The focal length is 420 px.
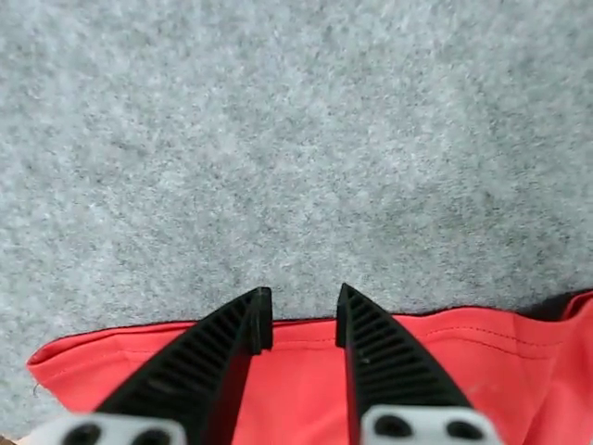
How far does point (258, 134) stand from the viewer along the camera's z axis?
15.7 centimetres

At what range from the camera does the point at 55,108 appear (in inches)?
6.11

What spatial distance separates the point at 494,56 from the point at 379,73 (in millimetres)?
38

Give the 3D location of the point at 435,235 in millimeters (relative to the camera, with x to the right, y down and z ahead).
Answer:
(62, 7, 176)

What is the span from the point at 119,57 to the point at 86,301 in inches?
4.55

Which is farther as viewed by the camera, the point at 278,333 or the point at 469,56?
the point at 278,333

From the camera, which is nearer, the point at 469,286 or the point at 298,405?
the point at 469,286

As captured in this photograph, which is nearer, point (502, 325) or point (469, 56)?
point (469, 56)

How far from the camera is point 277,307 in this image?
0.647 feet

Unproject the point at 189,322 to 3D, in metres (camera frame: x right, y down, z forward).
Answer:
(-0.047, 0.050, 0.205)

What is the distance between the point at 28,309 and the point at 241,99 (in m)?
0.15

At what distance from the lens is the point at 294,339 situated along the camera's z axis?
0.20 m

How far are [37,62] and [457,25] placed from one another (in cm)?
14.3

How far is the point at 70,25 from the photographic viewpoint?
0.464 ft

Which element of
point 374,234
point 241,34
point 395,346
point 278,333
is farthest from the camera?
point 278,333

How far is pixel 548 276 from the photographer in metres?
0.18

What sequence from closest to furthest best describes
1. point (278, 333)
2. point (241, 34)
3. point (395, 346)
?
point (395, 346) < point (241, 34) < point (278, 333)

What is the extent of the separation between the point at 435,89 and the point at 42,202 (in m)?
0.16

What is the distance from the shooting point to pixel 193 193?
17.0 cm

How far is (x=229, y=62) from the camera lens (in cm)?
14.5

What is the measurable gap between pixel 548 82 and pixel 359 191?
0.242ft

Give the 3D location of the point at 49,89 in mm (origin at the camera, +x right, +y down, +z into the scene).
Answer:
(-85, -46, 152)

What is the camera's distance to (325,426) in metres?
0.23
